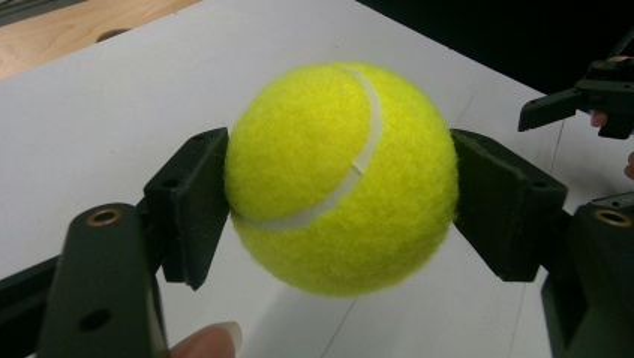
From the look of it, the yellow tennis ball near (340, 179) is 7.9 cm from the camera.
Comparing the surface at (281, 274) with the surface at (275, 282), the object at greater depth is the surface at (275, 282).
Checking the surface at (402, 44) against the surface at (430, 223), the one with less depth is the surface at (430, 223).
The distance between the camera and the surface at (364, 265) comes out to 8.3 cm.
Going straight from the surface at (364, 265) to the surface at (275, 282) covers 11.7 cm.
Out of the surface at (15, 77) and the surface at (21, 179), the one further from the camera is the surface at (15, 77).
